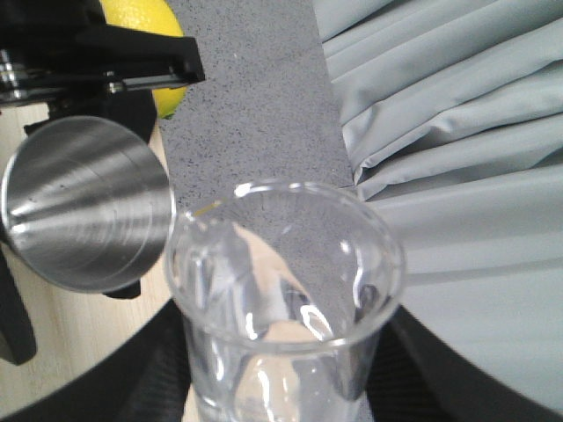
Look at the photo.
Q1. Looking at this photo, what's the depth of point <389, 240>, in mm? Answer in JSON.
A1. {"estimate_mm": 110}

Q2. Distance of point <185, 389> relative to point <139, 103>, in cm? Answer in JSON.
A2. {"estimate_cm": 8.9}

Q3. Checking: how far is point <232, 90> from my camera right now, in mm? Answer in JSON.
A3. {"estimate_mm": 427}

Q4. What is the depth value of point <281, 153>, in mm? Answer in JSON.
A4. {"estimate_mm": 473}

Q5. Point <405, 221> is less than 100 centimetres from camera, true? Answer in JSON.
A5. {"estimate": true}

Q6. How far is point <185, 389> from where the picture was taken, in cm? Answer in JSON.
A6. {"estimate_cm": 9.6}

